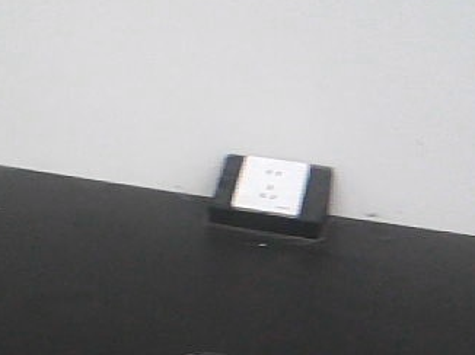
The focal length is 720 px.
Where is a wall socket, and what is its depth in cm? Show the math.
Location: (271, 185)
Edge pixels: (238, 180), (304, 191)
Size in the image = sqrt((304 - 238)**2 + (191 - 180)**2) = 67 px
Physical size ~ 8.6 cm
Depth = focal length * physical size / size in the image = 720 * 8.6 / 67 = 92.4 cm
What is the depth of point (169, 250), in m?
0.85
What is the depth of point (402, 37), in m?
0.84
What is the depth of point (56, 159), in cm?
104.5
